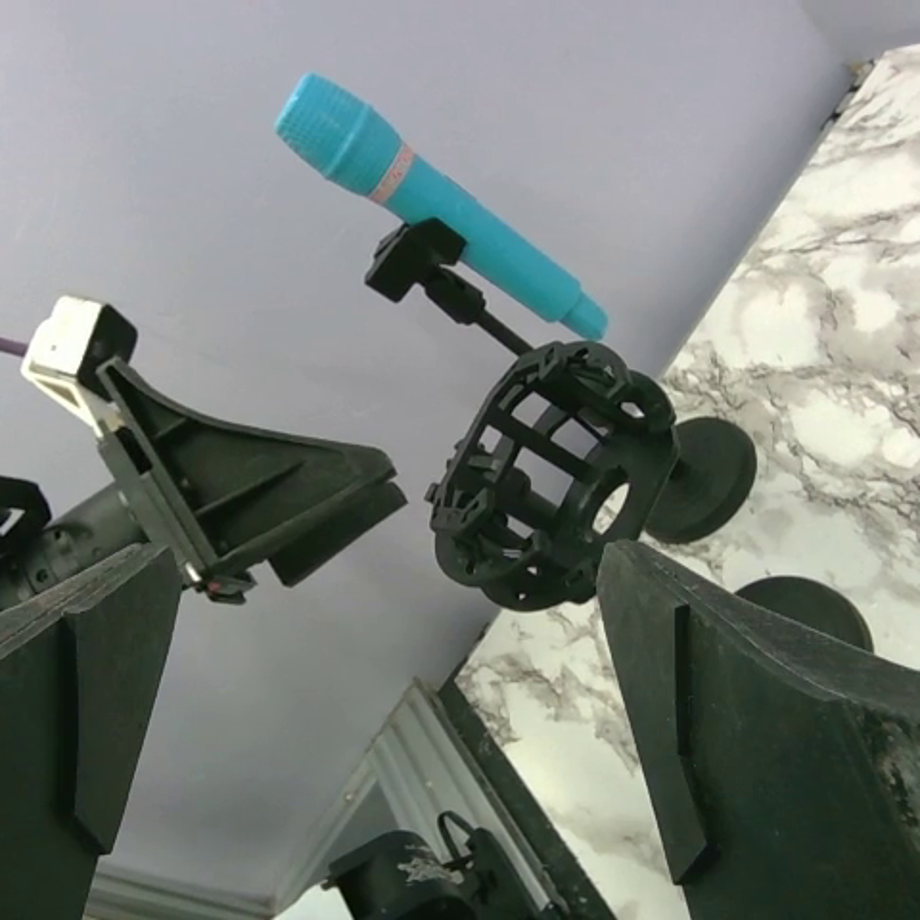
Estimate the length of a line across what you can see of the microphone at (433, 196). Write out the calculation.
True size ≈ 21.6 cm
Edges: (286, 102), (597, 302)
Size in pixels = √((597 - 286)² + (302 - 102)²) = 370 px
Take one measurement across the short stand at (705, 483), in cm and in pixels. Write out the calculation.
True size ≈ 10.1 cm
Edges: (687, 542), (725, 421)
Size in pixels = √((725 - 687)² + (542 - 421)²) = 127 px
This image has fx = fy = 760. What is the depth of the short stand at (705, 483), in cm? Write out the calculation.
Depth = focal length · true size / size in pixels = 760 · 10.1 / 127 = 60.4 cm
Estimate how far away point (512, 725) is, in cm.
63.3
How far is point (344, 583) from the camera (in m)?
0.707
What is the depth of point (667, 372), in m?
0.696
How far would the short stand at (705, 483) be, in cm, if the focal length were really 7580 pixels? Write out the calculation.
Depth = focal length · true size / size in pixels = 7580 · 10.1 / 127 = 602.8 cm
